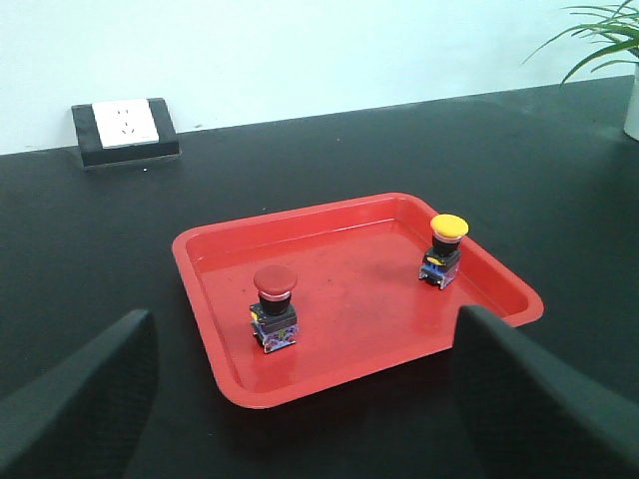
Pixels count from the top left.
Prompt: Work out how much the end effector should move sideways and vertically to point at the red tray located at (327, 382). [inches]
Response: 0.7 to the right and 7.7 down

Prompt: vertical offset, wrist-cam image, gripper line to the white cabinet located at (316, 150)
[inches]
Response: Can't see any white cabinet.

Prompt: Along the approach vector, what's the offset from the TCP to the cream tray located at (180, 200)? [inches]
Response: Not in frame.

